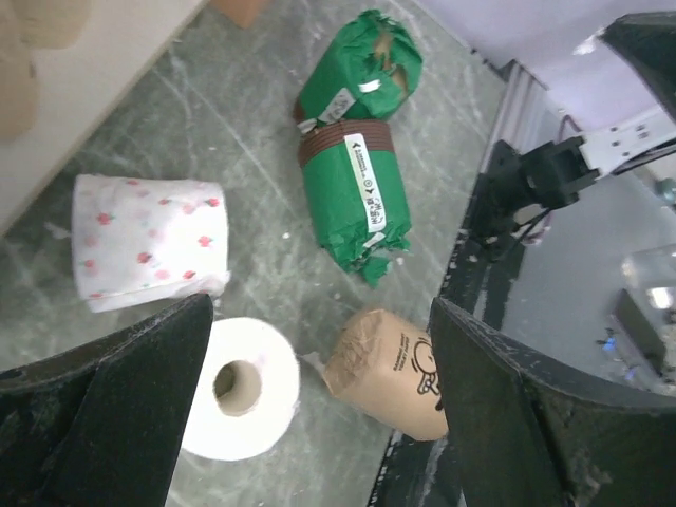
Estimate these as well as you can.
Could a small rightward step, from the camera's view, help line the gripper up with the plain white roll @ (x=249, y=367)? Answer in JSON. -> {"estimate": "no"}
In the camera's image, would moving the labelled tan roll @ (x=17, y=71) straight to the right head it toward the plain white roll @ (x=249, y=367)? Answer in JSON. -> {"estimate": "yes"}
Which way does the labelled tan roll @ (x=17, y=71) slide in the picture if it's pulled toward the printed tan roll @ (x=381, y=369), right or left? Answer in JSON. -> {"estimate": "right"}
If someone viewed this photo upside down, would the plain white roll @ (x=249, y=367) look higher than the labelled tan roll @ (x=17, y=71) to them? Answer in JSON. -> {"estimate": "yes"}
